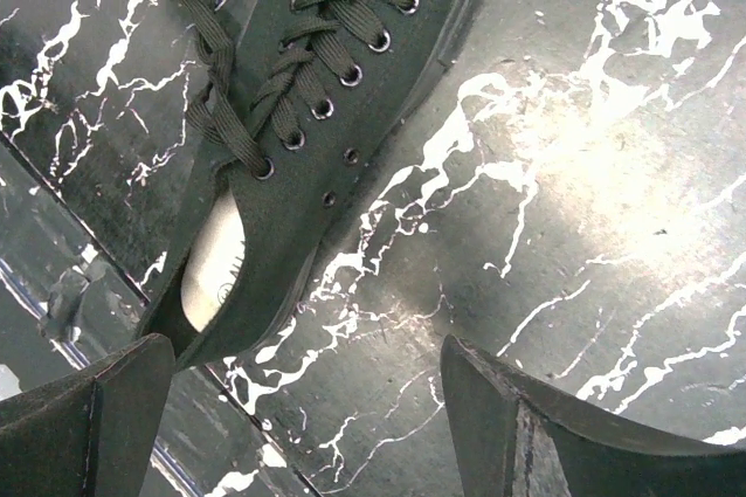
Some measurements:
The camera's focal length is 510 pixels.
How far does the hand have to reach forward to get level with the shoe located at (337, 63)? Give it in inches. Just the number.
4.2

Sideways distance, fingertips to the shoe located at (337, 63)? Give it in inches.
right: 0.5

